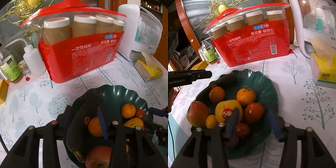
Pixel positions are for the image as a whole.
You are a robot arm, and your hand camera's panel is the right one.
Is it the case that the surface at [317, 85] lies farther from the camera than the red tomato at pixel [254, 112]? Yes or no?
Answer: Yes.
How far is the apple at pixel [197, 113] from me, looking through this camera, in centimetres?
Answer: 13.5 cm.
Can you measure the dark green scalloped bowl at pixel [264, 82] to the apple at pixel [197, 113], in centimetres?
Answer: 17.2 cm.
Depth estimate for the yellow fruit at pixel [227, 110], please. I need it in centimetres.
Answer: 12.0 cm.
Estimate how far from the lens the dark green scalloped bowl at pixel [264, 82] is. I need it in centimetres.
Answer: 18.7 cm.
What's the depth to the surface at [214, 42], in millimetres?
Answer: 243 mm.
